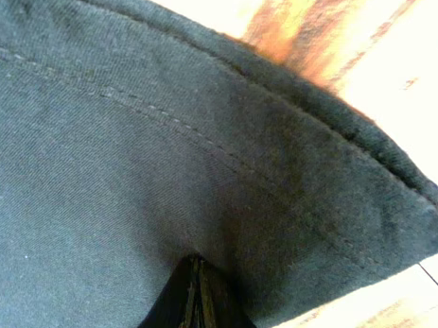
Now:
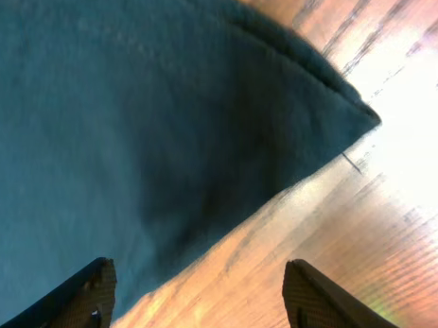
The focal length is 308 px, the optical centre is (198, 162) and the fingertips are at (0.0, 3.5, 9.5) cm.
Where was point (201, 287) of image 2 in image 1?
out of view
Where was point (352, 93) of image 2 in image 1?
out of view
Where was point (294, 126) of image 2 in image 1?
[360, 227]
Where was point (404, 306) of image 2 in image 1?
out of view
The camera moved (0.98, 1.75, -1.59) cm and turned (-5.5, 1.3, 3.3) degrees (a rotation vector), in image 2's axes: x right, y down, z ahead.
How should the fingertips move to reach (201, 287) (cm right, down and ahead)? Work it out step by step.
In image 1: out of view, so can't triangulate
Estimated depth ≈ 13.8 cm
Right of the camera = (x − centre x) × depth ÷ focal length = (201 − 198) × 13.8 ÷ 308 = 0.1 cm
Down from the camera = (y − centre y) × depth ÷ focal length = (287 − 162) × 13.8 ÷ 308 = 5.6 cm
Offset = (right, down, depth) − fingertips = (0.1, 5.6, 13.8) − (0.0, 3.5, 9.5) = (0.1, 2.1, 4.3) cm
Would closing now pinch that exact spot? no
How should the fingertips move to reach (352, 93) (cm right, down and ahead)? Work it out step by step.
In image 1: out of view, so can't triangulate
Estimated depth ≈ 8.5 cm
Right of the camera = (x − centre x) × depth ÷ focal length = (352 − 198) × 8.5 ÷ 308 = 4.2 cm
Down from the camera = (y − centre y) × depth ÷ focal length = (93 − 162) × 8.5 ÷ 308 = -1.9 cm
Offset = (right, down, depth) − fingertips = (4.2, -1.9, 8.5) − (0.0, 3.5, 9.5) = (4.2, -5.4, -1.0) cm
Would closing now pinch that exact spot? no
